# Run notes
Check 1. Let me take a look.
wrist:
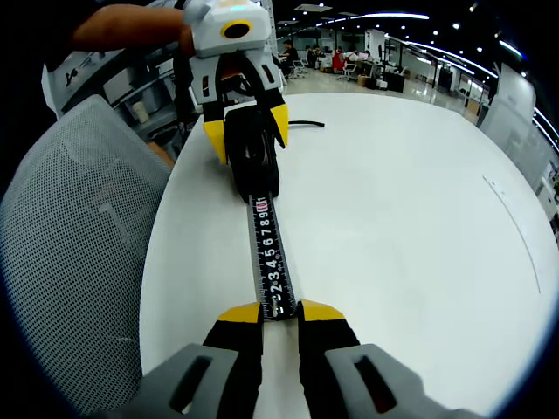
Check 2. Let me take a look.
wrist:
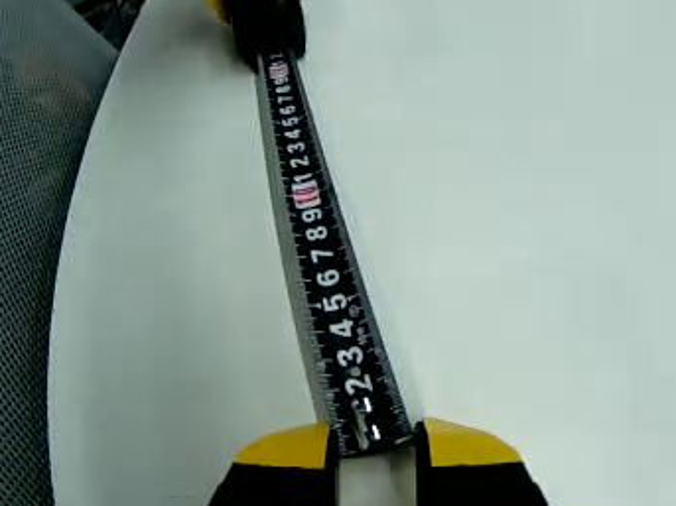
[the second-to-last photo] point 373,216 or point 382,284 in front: point 382,284
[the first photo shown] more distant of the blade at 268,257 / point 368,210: point 368,210
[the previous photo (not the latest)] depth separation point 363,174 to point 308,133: 3.0in
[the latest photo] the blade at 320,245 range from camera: 6.2in
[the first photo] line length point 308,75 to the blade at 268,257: 206.9in
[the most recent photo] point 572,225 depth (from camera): 6.2in
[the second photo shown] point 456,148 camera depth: 7.4in
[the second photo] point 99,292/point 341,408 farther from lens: point 99,292
